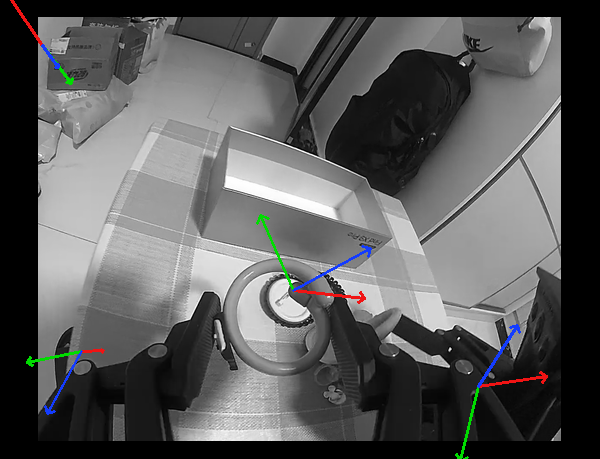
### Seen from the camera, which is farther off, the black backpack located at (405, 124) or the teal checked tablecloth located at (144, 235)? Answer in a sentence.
The more distant is the black backpack.

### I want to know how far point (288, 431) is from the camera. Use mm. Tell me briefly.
Somewhere near 153 mm.

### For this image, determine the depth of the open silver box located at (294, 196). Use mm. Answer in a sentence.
Its depth is about 325 mm.

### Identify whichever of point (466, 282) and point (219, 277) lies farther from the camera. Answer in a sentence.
It's point (466, 282).

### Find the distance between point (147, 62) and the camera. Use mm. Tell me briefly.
Depth: 1066 mm.

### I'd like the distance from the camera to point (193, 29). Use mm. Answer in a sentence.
The camera is 1717 mm from point (193, 29).

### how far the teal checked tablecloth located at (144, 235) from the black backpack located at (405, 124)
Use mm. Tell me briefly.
Close to 540 mm.

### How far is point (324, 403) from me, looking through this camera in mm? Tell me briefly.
Close to 182 mm.

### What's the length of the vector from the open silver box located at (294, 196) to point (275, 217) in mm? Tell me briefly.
Close to 114 mm.

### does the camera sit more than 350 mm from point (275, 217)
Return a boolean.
False

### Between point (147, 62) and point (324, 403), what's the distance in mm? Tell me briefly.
approx 1629 mm

